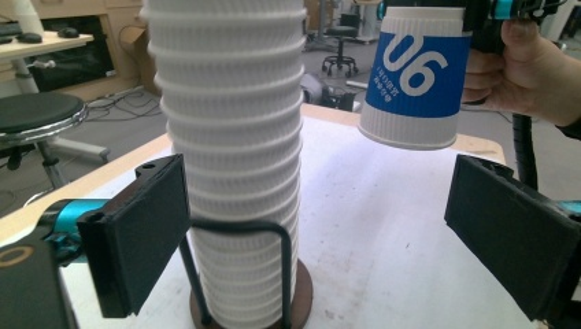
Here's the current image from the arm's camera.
The depth of point <395, 255> is 12.3 inches.
The direct distance between point <485, 100> and point <577, 129> works out to 4.0 inches.
Checking point <267, 135> against point <566, 70>, the farther from the camera turns out to be point <566, 70>.
The straight-line distance between point <318, 107> and point <267, 135> is 21.6 inches.
Along the optical axis, point <121, 95> lies beyond point <485, 100> by 87.5 inches.
Of point <318, 107> and point <577, 129>, the one sitting further away is point <318, 107>.
